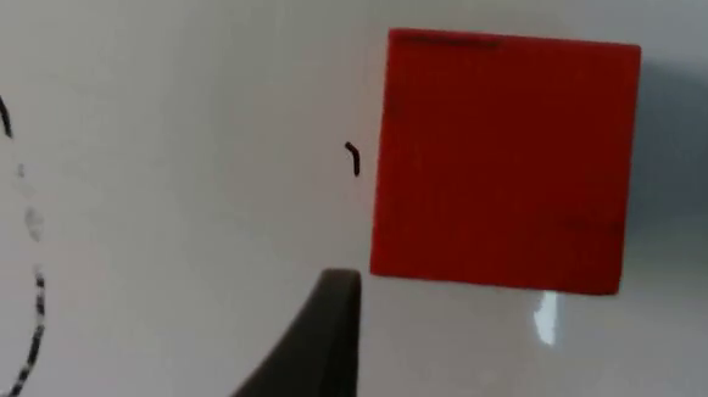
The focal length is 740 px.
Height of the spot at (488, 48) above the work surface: 5 cm.
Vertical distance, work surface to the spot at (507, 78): 5 cm.
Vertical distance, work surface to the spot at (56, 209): 0 cm.
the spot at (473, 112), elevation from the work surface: 5 cm.
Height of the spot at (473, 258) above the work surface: 5 cm.
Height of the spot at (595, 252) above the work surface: 5 cm.
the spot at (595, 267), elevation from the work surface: 5 cm.
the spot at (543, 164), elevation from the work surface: 5 cm.
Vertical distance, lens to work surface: 19 cm.
